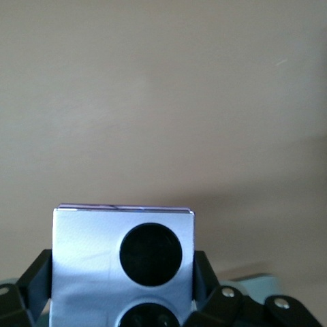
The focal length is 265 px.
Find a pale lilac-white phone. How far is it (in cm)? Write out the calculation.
Pixel: (121, 263)
Opposite edges: (52, 265), (192, 269)
Size in pixels = sqrt((192 - 52)^2 + (269 - 265)^2) = 140 px
Actual size: about 7.3 cm
Depth = focal length * actual size / size in pixels = 265 * 7.3 / 140 = 13.8 cm
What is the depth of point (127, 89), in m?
0.368
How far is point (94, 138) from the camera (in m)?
0.371
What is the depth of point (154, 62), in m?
0.366
